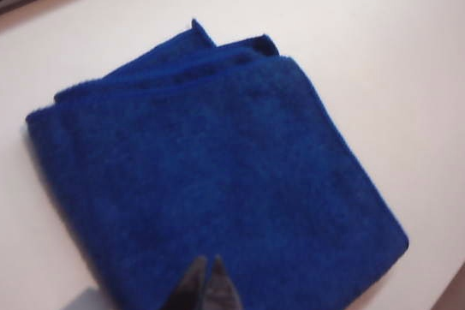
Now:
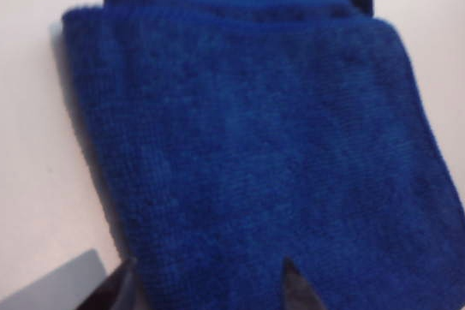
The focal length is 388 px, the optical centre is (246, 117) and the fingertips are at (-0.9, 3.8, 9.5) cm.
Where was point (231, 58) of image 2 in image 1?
[158, 117]
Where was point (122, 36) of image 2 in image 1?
[67, 123]
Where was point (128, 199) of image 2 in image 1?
[90, 239]
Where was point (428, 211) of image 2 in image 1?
[345, 197]
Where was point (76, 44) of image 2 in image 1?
[37, 137]
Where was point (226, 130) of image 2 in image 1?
[160, 172]
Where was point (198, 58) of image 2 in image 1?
[127, 125]
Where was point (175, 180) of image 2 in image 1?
[123, 217]
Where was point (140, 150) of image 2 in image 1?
[93, 202]
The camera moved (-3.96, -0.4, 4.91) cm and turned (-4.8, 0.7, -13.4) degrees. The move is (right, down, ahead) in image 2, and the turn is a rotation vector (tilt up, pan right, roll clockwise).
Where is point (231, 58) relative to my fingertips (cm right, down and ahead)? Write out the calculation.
Same point in image 1: (158, 117)
Lens distortion: small
Without the rotation = (158, 117) rotated by (4.8, -0.7, 13.4) degrees = (159, 63)
Disparity in x = 159 - 231 = -72 px
Pixels from centre = 159 - 246 = -87 px
Depth = (focal length * move right - pixels from centre * move ahead) / disparity = (388 * (-3.96) - (-87) * 4.91) / (-72) = (-1536.48 - (-427.17)) / (-72) = -1109.31 / (-72) = 15.4 cm
Right of the camera = (x - centre x) * depth / focal length = (231 - 246) * 15.4 / 388 = -0.6 cm
Down from the camera = (y - centre y) * depth / focal length = (58 - 117) * 15.4 / 388 = -2.3 cm
From the fingertips = (right, down, depth) - fingertips = (-0.6, -2.3, 15.4) - (-0.9, 3.8, 9.5) = (0.3, -6.1, 5.9) cm
Would closing now pinch that exact spot? no
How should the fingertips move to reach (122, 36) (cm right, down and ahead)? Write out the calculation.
Same point in image 1: (67, 123)
Lens distortion: small
Without the rotation = (67, 123) rotated by (4.8, -0.7, 13.4) degrees = (67, 48)
Disparity in x = 67 - 122 = -55 px
Pixels from centre = 67 - 246 = -179 px
Depth = (focal length * move right - pixels from centre * move ahead) / disparity = (388 * (-3.96) - (-179) * 4.91) / (-55) = (-1536.48 - (-878.89)) / (-55) = -657.59 / (-55) = 12.0 cm
Right of the camera = (x - centre x) * depth / focal length = (122 - 246) * 12.0 / 388 = -3.8 cm
Down from the camera = (y - centre y) * depth / focal length = (36 - 117) * 12.0 / 388 = -2.5 cm
From the fingertips = (right, down, depth) - fingertips = (-3.8, -2.5, 12.0) - (-0.9, 3.8, 9.5) = (-2.9, -6.3, 2.5) cm
Would closing now pinch that exact spot? no
